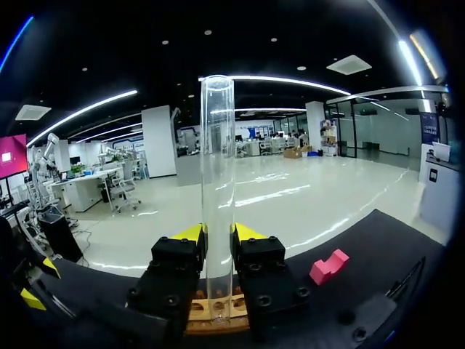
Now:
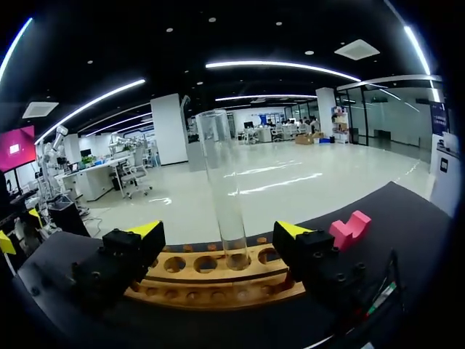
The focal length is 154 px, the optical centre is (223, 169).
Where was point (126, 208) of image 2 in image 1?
[115, 221]
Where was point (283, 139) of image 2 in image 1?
[271, 152]
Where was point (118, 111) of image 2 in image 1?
[109, 120]
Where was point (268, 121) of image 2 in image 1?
[257, 134]
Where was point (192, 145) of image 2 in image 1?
[181, 158]
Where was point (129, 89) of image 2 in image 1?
[122, 98]
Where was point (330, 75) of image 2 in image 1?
[321, 90]
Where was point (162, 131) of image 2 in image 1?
[151, 142]
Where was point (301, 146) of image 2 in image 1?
[289, 160]
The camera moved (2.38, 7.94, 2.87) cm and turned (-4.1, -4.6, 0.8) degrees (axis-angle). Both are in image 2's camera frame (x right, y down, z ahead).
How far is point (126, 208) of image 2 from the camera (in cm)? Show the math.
Same point in image 1: (115, 221)
Lens distortion: too large to triangulate
Depth by eye ~ 214.2 cm
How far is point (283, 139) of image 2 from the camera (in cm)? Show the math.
Same point in image 1: (271, 152)
Lens distortion: too large to triangulate
Depth by eye ~ 584.3 cm
